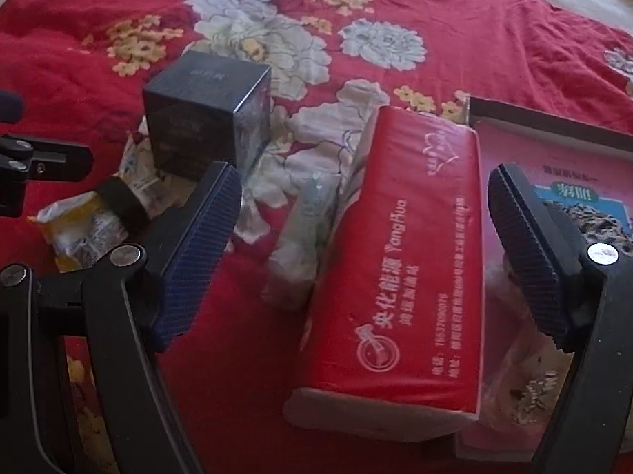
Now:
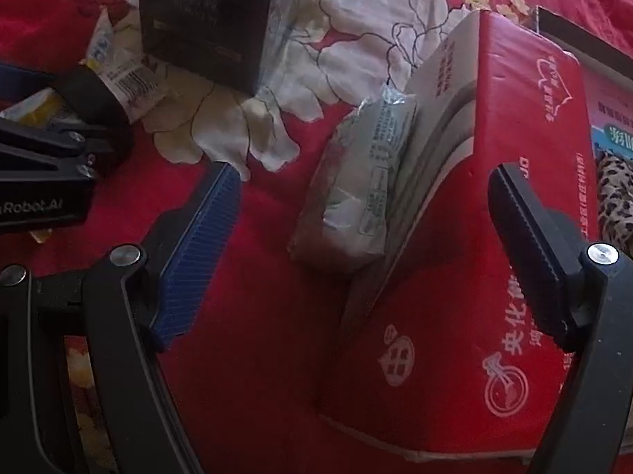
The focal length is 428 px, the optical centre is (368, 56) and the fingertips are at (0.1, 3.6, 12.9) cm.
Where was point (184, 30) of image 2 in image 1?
[181, 149]
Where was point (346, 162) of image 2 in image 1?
[288, 222]
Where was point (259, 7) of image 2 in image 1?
[227, 126]
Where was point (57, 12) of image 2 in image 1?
[90, 140]
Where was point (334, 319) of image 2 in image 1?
[296, 345]
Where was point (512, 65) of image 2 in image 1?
[401, 140]
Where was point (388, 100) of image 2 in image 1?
[315, 177]
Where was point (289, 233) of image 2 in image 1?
[262, 285]
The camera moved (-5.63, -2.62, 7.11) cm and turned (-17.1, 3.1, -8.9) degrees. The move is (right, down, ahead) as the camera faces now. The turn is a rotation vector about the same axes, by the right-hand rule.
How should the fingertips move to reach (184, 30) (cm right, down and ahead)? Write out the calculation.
Match in image 1: (181, 149)
Lens distortion: too large to triangulate
Estimated depth ~ 20.2 cm
Right of the camera ~ -9.3 cm
Down from the camera ~ -1.3 cm
Offset = (right, down, depth) - fingertips = (-9.3, -1.3, 20.2) - (0.1, 3.6, 12.9) = (-9.4, -4.9, 7.3) cm
Between the fingers? no
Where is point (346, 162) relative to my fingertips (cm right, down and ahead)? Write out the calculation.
Match in image 1: (288, 222)
Lens distortion: too large to triangulate
Estimated depth ~ 16.1 cm
Right of the camera = (x - centre x) * depth / focal length = (346 - 368) * 16.1 / 428 = -0.8 cm
Down from the camera = (y - centre y) * depth / focal length = (162 - 56) * 16.1 / 428 = 4.0 cm
Offset = (right, down, depth) - fingertips = (-0.8, 4.0, 16.1) - (0.1, 3.6, 12.9) = (-0.9, 0.4, 3.2) cm
Between the fingers? no
